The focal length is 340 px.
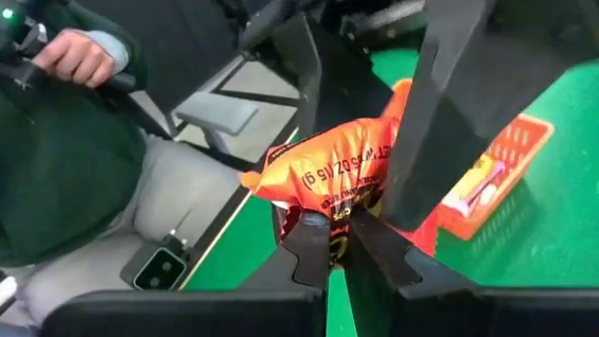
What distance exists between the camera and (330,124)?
132 millimetres

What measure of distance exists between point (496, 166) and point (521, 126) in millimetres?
46

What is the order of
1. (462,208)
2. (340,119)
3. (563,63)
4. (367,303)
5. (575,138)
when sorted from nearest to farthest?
(367,303), (563,63), (340,119), (462,208), (575,138)

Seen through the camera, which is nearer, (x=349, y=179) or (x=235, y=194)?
(x=349, y=179)

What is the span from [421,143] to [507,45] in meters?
0.040

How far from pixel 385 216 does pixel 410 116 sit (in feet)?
0.093

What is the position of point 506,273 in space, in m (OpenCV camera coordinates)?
(0.160, 0.082, 0.260)

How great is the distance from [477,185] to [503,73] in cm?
23.7

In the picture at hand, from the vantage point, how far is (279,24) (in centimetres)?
15.5

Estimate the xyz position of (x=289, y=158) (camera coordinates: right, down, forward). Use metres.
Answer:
(-0.003, -0.003, 0.095)

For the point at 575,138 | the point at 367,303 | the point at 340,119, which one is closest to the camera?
the point at 367,303

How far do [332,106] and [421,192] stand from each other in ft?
0.181

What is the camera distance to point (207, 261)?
14.80 inches

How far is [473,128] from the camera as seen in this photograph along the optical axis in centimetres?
9.3

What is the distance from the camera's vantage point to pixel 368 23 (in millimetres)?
146

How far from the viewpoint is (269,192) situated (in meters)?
0.094

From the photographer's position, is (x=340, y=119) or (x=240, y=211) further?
(x=240, y=211)

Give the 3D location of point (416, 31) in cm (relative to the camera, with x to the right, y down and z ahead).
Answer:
(4.7, -5.5, 13.5)

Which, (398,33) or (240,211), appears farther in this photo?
(240,211)

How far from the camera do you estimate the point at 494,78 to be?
95 mm

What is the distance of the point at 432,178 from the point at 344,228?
0.028 m

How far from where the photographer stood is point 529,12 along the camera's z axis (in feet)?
0.289

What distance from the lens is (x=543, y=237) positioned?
26.7 cm
